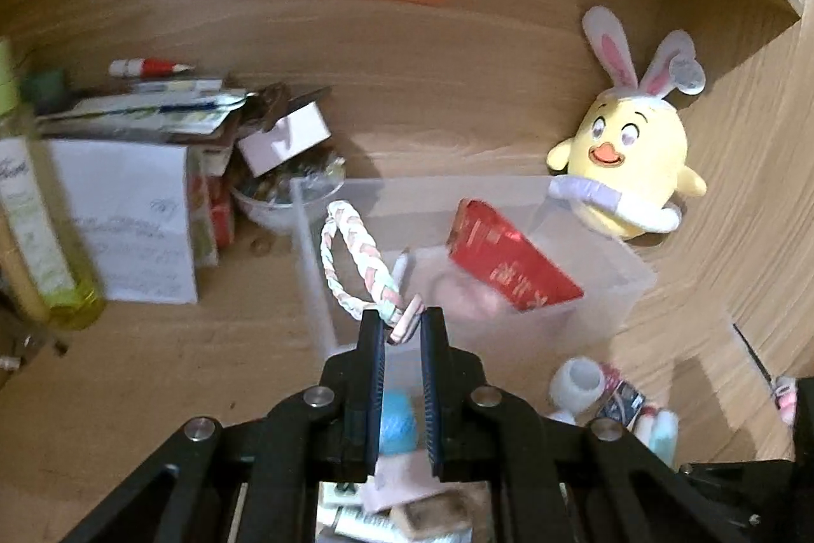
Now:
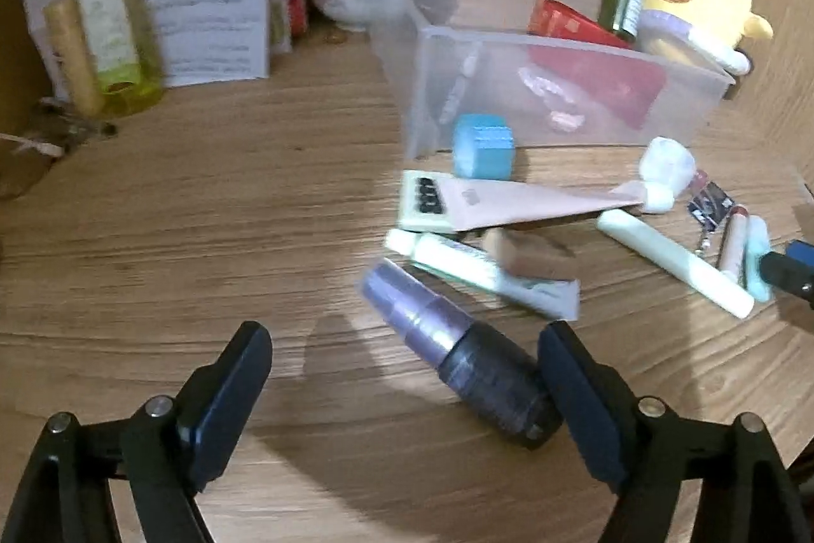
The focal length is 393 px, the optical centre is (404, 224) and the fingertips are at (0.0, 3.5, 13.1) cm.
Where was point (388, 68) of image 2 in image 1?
[305, 298]
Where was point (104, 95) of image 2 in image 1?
[49, 311]
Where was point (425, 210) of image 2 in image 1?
[341, 491]
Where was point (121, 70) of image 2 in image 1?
[61, 295]
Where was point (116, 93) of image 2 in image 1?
[59, 311]
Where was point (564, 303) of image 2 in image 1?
out of view
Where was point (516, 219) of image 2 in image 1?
[417, 495]
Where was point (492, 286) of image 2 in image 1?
out of view
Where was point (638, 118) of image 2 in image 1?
[557, 325]
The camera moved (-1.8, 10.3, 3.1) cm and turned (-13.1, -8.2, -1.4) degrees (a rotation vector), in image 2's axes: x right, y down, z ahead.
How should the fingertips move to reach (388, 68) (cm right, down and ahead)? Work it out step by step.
Match in image 1: (305, 298)
Lens distortion: too large to triangulate
Depth by eye ≈ 25.9 cm
Right of the camera ≈ -1.2 cm
Down from the camera ≈ -10.9 cm
Offset = (right, down, depth) − fingertips = (-1.2, -10.9, 25.9) − (0.0, 3.5, 13.1) = (-1.2, -14.4, 12.8) cm
Between the fingers? no
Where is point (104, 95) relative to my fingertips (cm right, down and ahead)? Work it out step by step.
Match in image 1: (49, 311)
Lens distortion: too large to triangulate
Depth by eye ≈ 21.5 cm
Right of the camera ≈ -22.2 cm
Down from the camera ≈ -9.5 cm
Offset = (right, down, depth) − fingertips = (-22.2, -9.5, 21.5) − (0.0, 3.5, 13.1) = (-22.2, -13.0, 8.4) cm
Between the fingers? no
